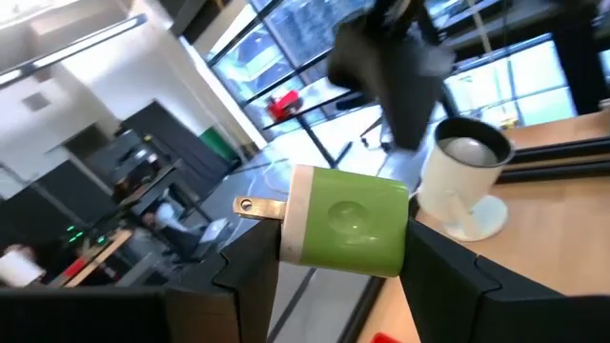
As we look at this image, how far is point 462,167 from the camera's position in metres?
0.423

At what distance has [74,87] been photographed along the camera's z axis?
3.725 metres

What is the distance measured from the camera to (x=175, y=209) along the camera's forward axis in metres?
3.615

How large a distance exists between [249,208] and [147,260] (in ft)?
9.549

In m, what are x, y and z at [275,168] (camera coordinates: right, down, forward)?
(-0.424, -0.087, 4.112)

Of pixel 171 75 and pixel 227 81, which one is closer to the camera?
pixel 171 75

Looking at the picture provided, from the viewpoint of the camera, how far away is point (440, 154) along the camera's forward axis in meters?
0.441

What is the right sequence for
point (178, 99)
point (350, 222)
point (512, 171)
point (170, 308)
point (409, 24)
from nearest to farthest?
1. point (170, 308)
2. point (350, 222)
3. point (409, 24)
4. point (512, 171)
5. point (178, 99)

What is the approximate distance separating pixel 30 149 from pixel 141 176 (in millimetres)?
1356

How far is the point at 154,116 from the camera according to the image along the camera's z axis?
4563 mm

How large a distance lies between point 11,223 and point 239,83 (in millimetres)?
3345

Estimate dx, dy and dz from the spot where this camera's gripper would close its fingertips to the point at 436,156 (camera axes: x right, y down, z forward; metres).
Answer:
(0.178, -0.045, 0.343)

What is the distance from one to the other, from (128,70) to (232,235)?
9.251 feet

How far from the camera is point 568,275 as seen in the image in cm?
38.5

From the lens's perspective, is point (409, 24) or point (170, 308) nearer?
point (170, 308)

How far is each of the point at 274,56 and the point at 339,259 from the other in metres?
4.570

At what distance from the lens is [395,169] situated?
2521mm

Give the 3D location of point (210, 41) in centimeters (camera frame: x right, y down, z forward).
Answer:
(-145.2, -198.1, 455.9)

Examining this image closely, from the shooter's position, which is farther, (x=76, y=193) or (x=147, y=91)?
(x=147, y=91)

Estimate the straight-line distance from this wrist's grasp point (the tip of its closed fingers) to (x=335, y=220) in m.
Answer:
0.014

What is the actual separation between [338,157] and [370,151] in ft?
1.358

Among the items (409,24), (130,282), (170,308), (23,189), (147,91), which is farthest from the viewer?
(147,91)

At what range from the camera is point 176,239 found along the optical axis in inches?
127.03

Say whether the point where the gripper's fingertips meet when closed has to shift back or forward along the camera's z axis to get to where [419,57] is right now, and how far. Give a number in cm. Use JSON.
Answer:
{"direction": "forward", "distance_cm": 5.6}

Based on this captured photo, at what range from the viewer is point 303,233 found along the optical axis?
0.311 ft

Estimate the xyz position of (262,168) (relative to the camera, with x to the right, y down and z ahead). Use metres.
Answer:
(-0.654, -0.094, 4.469)

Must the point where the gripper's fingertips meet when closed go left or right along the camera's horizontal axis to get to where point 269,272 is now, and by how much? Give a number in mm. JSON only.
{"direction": "left", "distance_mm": 21}
